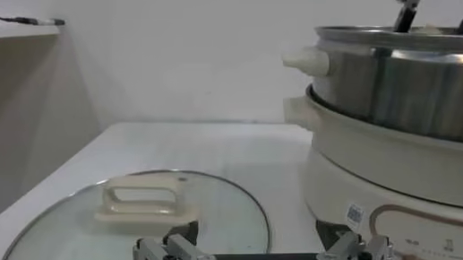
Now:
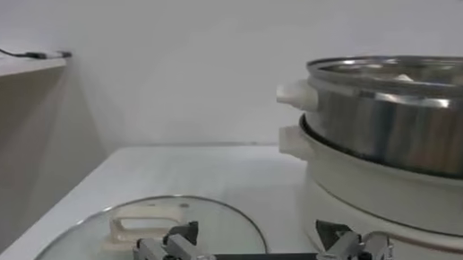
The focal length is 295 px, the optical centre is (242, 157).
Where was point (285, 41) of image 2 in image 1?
[290, 13]
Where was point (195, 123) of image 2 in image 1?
[195, 99]
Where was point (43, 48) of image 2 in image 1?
[34, 15]
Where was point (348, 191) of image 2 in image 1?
[359, 162]
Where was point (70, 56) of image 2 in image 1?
[63, 24]
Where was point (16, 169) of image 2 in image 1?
[8, 143]
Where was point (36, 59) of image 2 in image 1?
[26, 25]
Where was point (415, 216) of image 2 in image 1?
[432, 188]
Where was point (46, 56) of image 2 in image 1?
[37, 23]
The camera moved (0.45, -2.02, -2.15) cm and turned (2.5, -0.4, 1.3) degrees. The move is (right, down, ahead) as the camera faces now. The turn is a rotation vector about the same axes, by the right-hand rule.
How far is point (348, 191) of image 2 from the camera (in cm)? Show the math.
Match in image 1: (359, 162)
Lens distortion: small
Without the rotation = (359, 162) rotated by (-2.5, 0.4, -1.3) degrees = (362, 172)
Shift in y = 172 − 191 = -19 px
Pixels from centre = 172 − 157 = 15 px
Depth = (focal length × move down − pixels from centre × move ahead) / shift = (295 × (-2.02) − 15 × (-2.15)) / (-19) = (-595.9 − (-32.25)) / (-19) = -563.65 / (-19) = 29.7 cm
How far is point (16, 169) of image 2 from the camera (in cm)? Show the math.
Match in image 1: (8, 143)
Lens distortion: small
Without the rotation = (8, 143) rotated by (-2.5, 0.4, -1.3) degrees = (11, 161)
Shift in y = 161 − 169 = -8 px, too small to triangulate
Depth ≈ 77.0 cm
